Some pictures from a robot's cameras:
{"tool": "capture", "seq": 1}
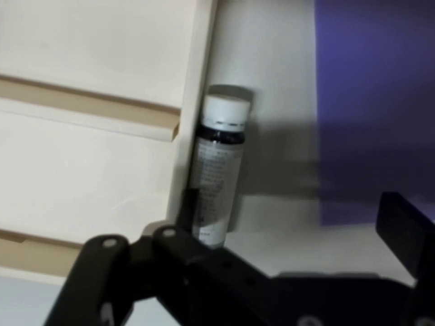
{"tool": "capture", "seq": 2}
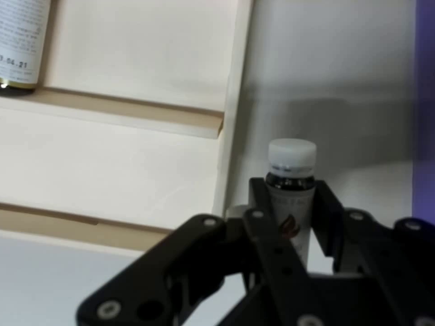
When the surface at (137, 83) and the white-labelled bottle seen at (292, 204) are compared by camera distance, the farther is the surface at (137, 83).
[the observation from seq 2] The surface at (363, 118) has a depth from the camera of 0.20 m.
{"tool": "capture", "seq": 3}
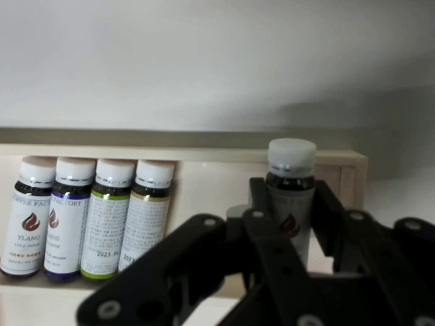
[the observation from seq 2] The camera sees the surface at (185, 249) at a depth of 0.10 m.
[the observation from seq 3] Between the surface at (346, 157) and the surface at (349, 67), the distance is 0.06 m.
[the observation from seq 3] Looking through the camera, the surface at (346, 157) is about 0.18 m away.
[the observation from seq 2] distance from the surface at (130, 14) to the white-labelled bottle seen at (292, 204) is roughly 0.14 m
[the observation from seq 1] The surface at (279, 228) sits 0.18 m from the camera.
